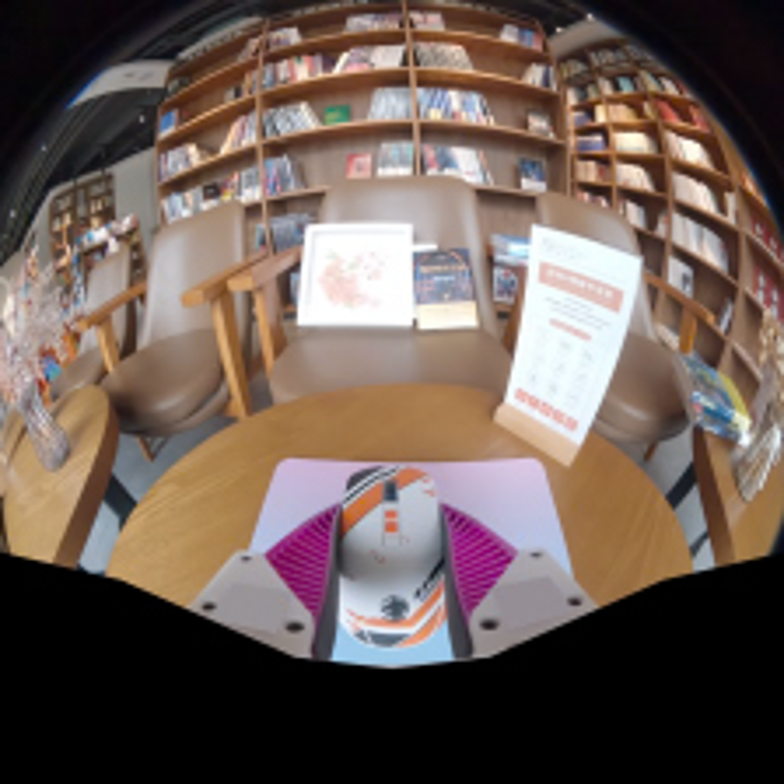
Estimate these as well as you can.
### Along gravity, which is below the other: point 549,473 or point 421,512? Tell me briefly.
Point 549,473 is lower.

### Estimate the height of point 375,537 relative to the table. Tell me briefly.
Its height is 10.0 centimeters.

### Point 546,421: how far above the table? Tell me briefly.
Its height is 2.4 centimeters.

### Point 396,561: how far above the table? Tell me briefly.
It's 9.2 centimeters up.

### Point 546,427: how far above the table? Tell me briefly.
Its height is 1.8 centimeters.

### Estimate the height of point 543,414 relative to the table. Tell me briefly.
It's 2.8 centimeters up.

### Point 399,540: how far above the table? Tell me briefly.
Its height is 9.8 centimeters.

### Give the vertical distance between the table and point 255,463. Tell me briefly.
Its height is 0.0 centimeters.

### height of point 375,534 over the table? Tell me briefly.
It's 10.1 centimeters up.

